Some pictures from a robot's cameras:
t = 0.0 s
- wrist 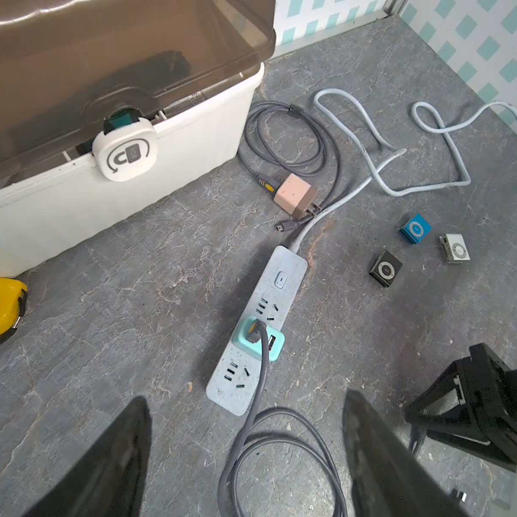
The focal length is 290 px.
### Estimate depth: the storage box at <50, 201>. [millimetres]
235

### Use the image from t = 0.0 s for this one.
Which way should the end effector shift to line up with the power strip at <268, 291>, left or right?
right

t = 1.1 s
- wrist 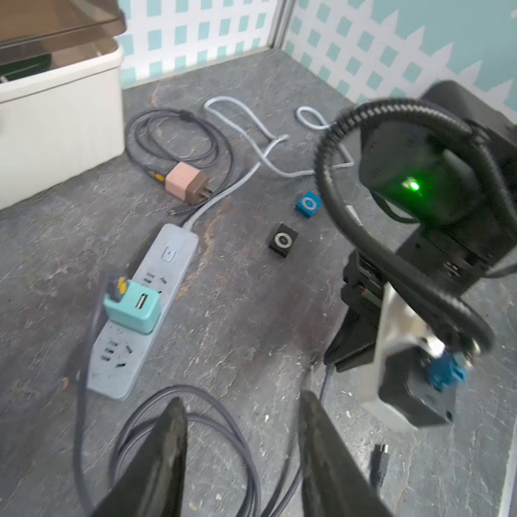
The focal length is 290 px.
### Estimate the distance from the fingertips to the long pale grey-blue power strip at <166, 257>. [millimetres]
236

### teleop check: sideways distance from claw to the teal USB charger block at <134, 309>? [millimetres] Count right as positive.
-84

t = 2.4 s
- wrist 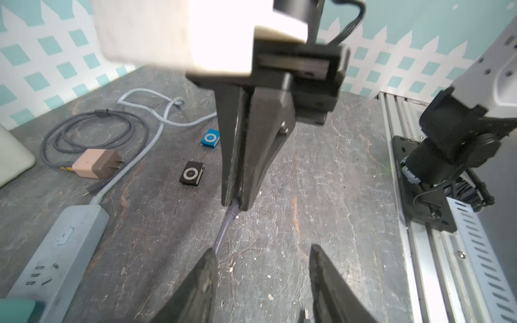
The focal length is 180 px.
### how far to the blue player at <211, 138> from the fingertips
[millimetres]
293

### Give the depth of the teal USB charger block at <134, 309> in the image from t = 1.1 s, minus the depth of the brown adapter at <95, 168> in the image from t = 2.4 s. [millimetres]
-42

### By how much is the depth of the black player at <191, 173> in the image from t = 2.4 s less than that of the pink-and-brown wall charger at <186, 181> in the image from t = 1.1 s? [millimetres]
80

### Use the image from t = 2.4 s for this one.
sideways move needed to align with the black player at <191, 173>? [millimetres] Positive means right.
-115

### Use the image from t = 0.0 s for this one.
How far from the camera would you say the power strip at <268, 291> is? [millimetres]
325

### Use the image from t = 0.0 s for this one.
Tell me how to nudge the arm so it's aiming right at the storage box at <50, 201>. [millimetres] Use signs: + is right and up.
-157, 16

